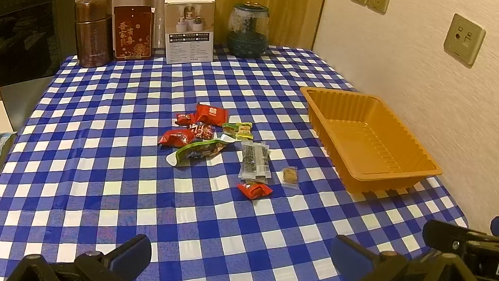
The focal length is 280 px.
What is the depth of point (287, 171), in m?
0.434
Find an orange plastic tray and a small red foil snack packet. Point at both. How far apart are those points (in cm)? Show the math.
Orange plastic tray: at (373, 150), depth ≈ 52.9 cm
Small red foil snack packet: at (180, 136), depth ≈ 44.5 cm
Gap across the image ≈ 37.5 cm
Depth gap = 52.9 − 44.5 = 8.4 cm
Total distance = √(gap across the image² + depth gap²) = √(37.5² + 8.4²) = 38.4 cm
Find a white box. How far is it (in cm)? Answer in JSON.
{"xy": [188, 13], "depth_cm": 62.3}
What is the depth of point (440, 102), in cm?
46.6
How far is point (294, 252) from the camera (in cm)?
34.2
